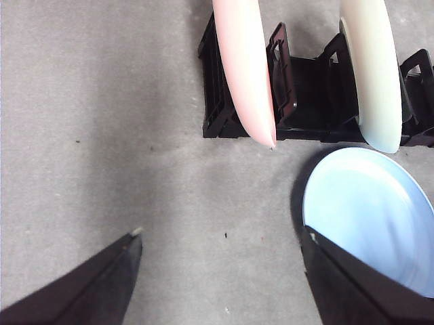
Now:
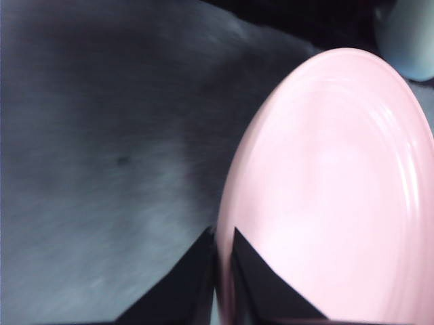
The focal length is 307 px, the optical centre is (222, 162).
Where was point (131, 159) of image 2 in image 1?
[230, 233]
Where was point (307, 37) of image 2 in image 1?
[316, 138]
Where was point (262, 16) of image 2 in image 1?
[285, 135]
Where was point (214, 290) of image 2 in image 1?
on the gripper
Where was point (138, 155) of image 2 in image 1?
[233, 230]
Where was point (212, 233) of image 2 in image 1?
on the gripper
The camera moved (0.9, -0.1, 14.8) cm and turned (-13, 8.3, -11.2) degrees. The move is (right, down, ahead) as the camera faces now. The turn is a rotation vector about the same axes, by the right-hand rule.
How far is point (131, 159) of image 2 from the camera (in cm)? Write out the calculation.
Same point in image 1: (230, 233)
Lens distortion: small
With the camera's turn undone = (230, 233) rotated by (13, -8.3, 11.2) degrees = (179, 159)
Parallax in x = 179 - 131 = 48 px
Pixels from centre = 179 - 222 = -43 px
Depth = (focal length * move right - pixels from centre * move ahead) / parallax = (307 * 0.9 - (-43) * 14.8) / 48 = (276.3 - (-636.4)) / 48 = 912.7 / 48 = 19.0 cm
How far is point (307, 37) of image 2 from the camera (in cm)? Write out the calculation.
Same point in image 1: (316, 138)
Lens distortion: small
With the camera's turn undone = (316, 138) rotated by (13, -8.3, 11.2) degrees = (281, 83)
Parallax in y = 83 - 37 = 46 px
Pixels from centre = 83 - 162 = -79 px
Depth = (focal length * move down - pixels from centre * move ahead) / parallax = (307 * (-0.1) - (-79) * 14.8) / 46 = (-30.7 - (-1169.2)) / 46 = 1138.5 / 46 = 24.8 cm
